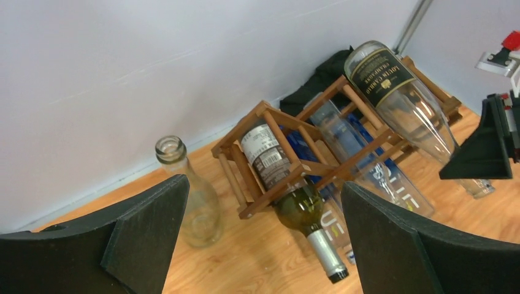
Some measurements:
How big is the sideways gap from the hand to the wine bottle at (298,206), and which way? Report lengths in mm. Right by 48 mm.
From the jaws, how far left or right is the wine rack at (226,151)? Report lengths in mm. Left by 67 mm.
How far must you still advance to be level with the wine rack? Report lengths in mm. Roughly 199 mm.
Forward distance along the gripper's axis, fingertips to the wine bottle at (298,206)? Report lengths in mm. Roughly 100 mm.
